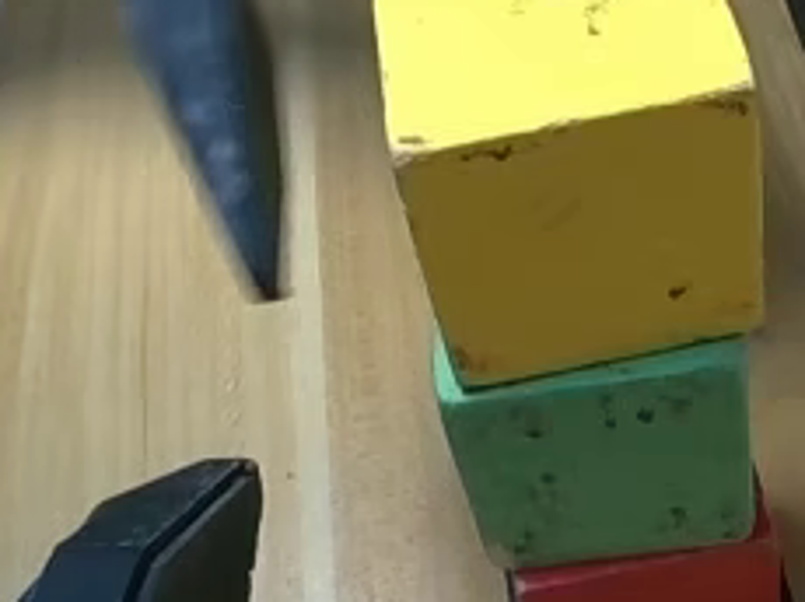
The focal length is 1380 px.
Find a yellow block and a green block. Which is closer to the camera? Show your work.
Yellow block: at (568, 68), depth ≈ 14.9 cm
Green block: at (621, 456), depth ≈ 18.3 cm
Depths: 14.9 < 18.3
Closer to the camera: yellow block
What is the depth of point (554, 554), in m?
0.199
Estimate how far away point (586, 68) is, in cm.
14.9
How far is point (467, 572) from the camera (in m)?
0.252
